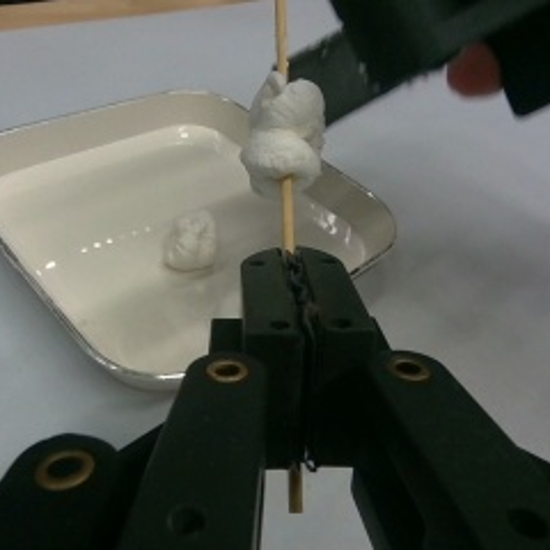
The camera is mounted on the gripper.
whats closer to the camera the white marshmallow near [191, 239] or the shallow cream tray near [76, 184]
The white marshmallow

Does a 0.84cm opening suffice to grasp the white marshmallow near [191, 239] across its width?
Nope

